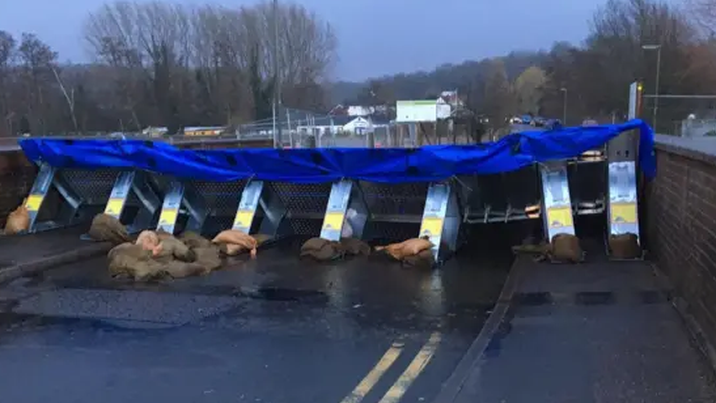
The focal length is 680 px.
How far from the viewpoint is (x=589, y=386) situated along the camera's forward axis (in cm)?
452

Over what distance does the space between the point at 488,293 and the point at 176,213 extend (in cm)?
558

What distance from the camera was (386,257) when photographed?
956 centimetres

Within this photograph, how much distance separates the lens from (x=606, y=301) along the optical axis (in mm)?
6565

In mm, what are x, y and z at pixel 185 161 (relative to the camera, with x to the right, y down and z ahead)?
(-2731, -631, 10736)

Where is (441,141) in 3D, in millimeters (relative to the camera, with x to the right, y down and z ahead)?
(3168, -2255, 25947)

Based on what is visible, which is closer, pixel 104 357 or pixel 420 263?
pixel 104 357

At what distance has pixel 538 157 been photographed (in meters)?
9.23

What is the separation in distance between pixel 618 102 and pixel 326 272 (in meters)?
60.3

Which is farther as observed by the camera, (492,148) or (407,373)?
(492,148)

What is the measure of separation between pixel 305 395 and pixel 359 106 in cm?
5085

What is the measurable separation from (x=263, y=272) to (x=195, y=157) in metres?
2.92

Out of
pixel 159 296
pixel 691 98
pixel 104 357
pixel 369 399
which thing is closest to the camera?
pixel 369 399

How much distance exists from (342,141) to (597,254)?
594 inches

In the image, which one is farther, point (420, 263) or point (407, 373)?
point (420, 263)

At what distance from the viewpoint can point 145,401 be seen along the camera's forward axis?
4616mm

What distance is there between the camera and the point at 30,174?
39.4 feet

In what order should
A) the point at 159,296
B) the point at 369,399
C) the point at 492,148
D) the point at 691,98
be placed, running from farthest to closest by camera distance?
the point at 691,98 → the point at 492,148 → the point at 159,296 → the point at 369,399

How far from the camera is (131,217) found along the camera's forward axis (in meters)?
12.2

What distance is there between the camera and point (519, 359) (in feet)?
16.8

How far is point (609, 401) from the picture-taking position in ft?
14.0

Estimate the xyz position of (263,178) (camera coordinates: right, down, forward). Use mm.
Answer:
(-1469, -357, 10609)

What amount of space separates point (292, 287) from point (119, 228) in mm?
3977
